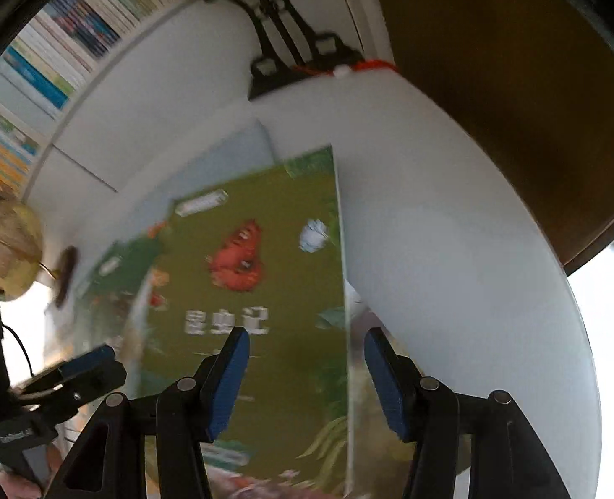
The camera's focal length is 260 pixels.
Which object has the greater depth, the spot at [306, 86] or the spot at [188, 223]? -> the spot at [306, 86]
what is distance of the spot at [250, 333] to the camera
I need it in millimetres. -> around 151 mm
Estimate the real-world distance between the spot at [339, 206] and the spot at [446, 454]. I need it in millimetres. -> around 147 mm
